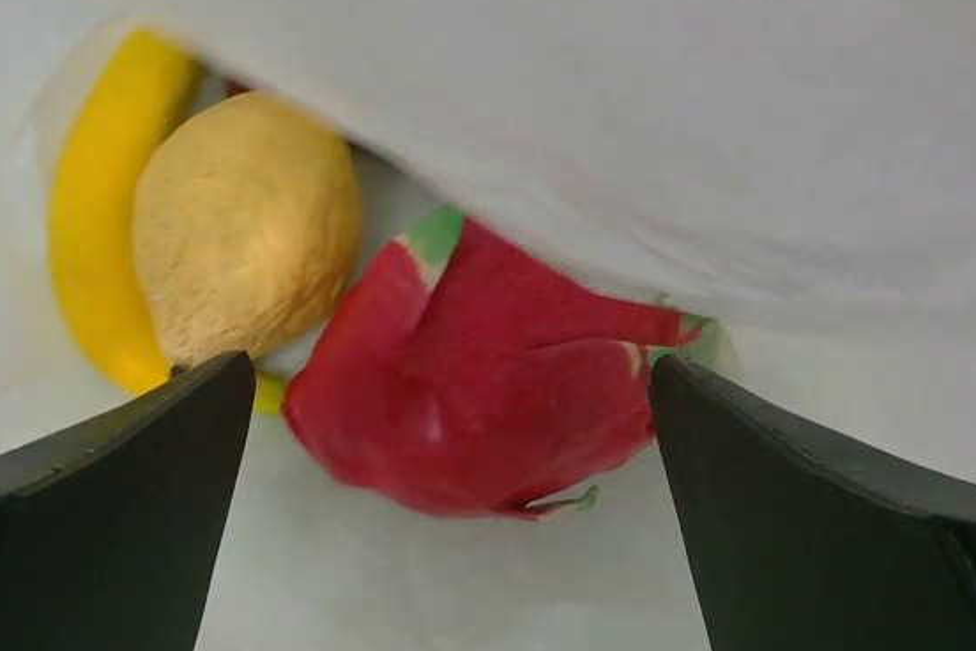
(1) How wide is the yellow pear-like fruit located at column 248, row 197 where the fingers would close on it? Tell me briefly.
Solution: Maybe 7.2 cm.
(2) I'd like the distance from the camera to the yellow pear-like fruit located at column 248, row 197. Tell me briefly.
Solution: That's 21.0 cm.
